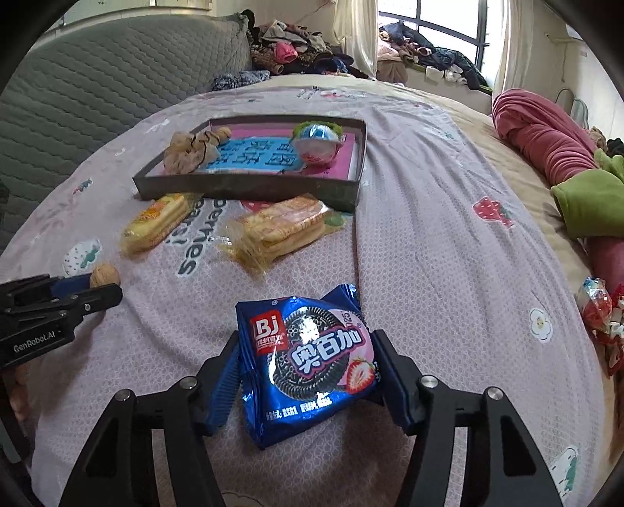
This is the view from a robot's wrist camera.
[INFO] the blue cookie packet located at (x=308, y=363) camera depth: 9.1 cm
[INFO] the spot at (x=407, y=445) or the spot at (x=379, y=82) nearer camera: The spot at (x=407, y=445)
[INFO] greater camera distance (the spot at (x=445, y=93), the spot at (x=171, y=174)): The spot at (x=445, y=93)
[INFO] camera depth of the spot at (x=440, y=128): 43.4 cm
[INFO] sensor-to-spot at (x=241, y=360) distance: 9.7 cm
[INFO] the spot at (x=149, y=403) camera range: 6.1 cm
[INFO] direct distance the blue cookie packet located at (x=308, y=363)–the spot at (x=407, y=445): 7.7 cm
